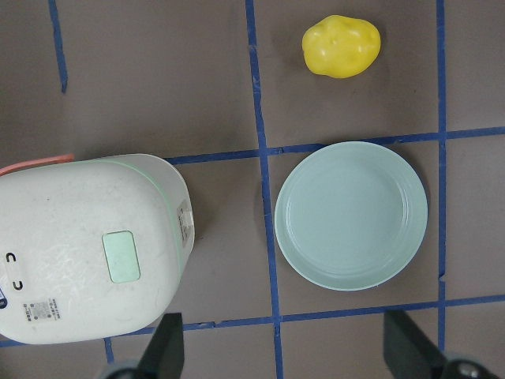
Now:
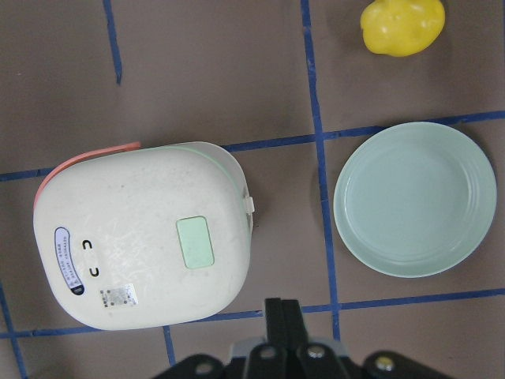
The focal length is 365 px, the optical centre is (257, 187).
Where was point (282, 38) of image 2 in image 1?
[227, 55]
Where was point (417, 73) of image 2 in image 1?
[356, 95]
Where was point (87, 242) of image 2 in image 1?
[10, 255]
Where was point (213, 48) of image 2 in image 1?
[159, 61]
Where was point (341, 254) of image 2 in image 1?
[283, 267]
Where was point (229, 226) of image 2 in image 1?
[156, 241]
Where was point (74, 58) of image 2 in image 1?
[17, 65]
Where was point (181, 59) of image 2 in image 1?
[127, 71]
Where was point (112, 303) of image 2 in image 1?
[35, 317]
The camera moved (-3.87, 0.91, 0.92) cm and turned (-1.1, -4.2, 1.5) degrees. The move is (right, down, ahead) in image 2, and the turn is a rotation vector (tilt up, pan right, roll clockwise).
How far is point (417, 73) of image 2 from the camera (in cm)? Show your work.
Same point in image 1: (356, 95)
Lens distortion: small
With the camera's turn undone = (356, 95) rotated by (1.1, 4.2, -1.5) degrees = (383, 82)
Disparity in x = 383 - 417 = -34 px
Pixels from centre = 383 - 257 = 126 px
Depth = (focal length * move right - pixels from centre * move ahead) / disparity = (365 * (-3.87) - 126 * 0.92) / (-34) = (-1412.55 - 115.92) / (-34) = -1528.47 / (-34) = 45.0 cm
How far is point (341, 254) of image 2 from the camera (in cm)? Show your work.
Same point in image 1: (283, 267)
Lens distortion: small
With the camera's turn undone = (283, 267) rotated by (1.1, 4.2, -1.5) degrees = (312, 259)
Disparity in x = 312 - 341 = -29 px
Pixels from centre = 312 - 257 = 55 px
Depth = (focal length * move right - pixels from centre * move ahead) / disparity = (365 * (-3.87) - 55 * 0.92) / (-29) = (-1412.55 - 50.6) / (-29) = -1463.15 / (-29) = 50.5 cm
